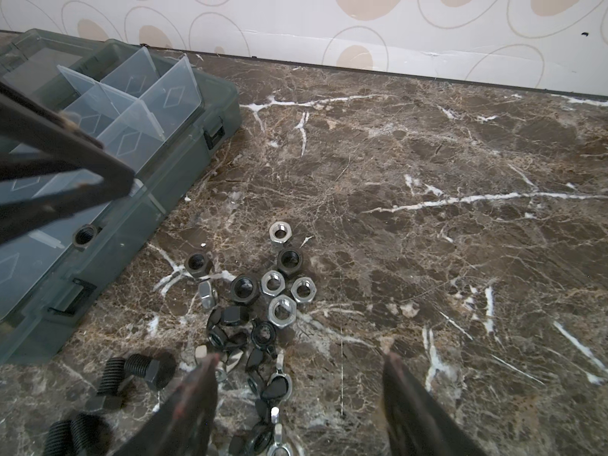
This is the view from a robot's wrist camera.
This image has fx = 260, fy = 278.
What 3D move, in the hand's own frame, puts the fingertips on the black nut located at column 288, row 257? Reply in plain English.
In the end effector's own frame, reaching the black nut located at column 288, row 257 takes a move of 1.1 centimetres to the left, 4.5 centimetres down and 14.2 centimetres forward.
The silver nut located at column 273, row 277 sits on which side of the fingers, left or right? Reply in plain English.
From the hand's current position, the silver nut located at column 273, row 277 is to the left.
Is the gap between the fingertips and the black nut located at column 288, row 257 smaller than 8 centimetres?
No
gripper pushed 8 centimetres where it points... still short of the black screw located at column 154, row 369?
No
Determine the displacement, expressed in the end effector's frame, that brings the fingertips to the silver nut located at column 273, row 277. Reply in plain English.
The TCP reaches the silver nut located at column 273, row 277 after a tool-frame translation of 2.5 centimetres to the left, 5.7 centimetres down and 12.9 centimetres forward.
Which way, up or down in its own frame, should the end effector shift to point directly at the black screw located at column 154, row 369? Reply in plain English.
To aim directly at the black screw located at column 154, row 369, the end effector must shift, in its own frame, down.
